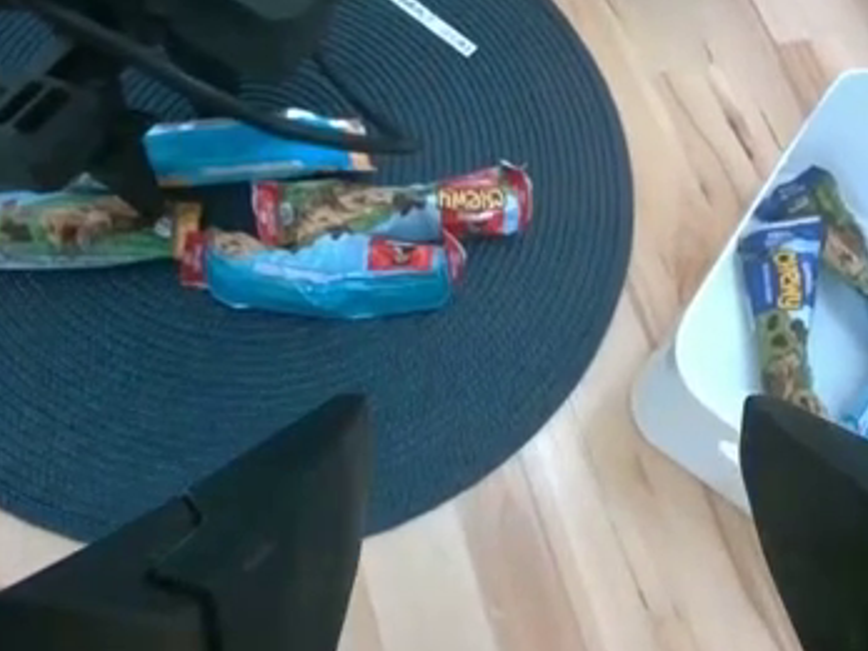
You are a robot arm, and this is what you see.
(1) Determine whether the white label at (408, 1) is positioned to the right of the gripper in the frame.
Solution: no
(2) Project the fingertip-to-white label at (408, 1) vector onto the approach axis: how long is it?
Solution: 0.382 meters
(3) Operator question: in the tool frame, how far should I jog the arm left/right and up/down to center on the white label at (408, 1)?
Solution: left: 0.051 meters, up: 0.046 meters
